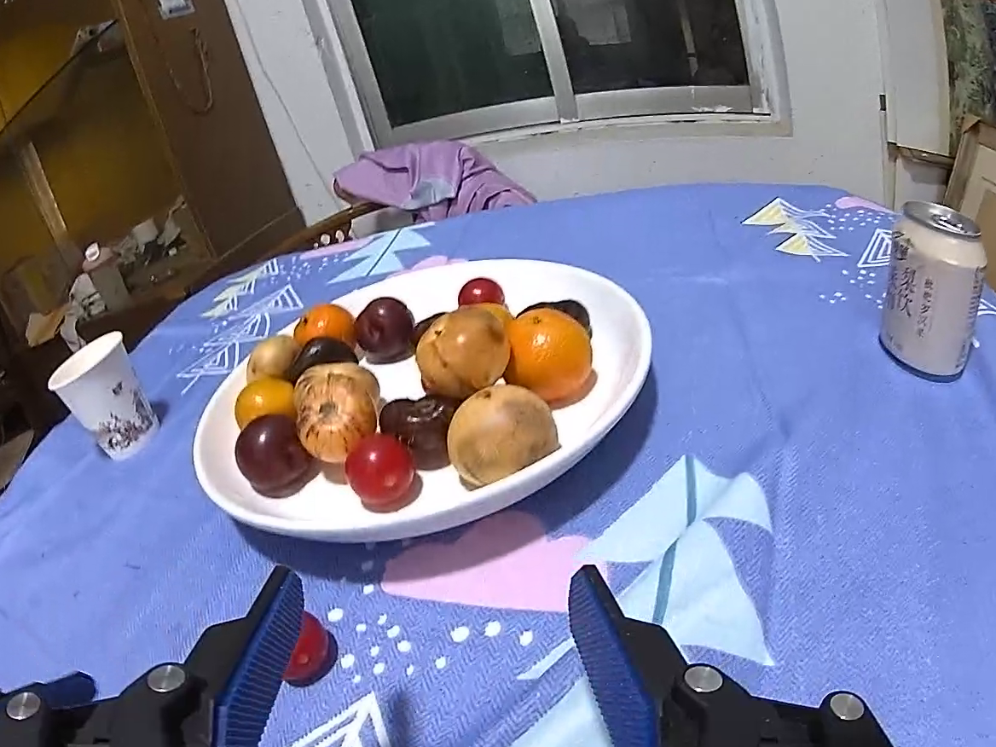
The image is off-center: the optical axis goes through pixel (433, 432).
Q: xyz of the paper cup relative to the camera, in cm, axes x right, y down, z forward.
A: [-25.0, -3.9, 33.0]
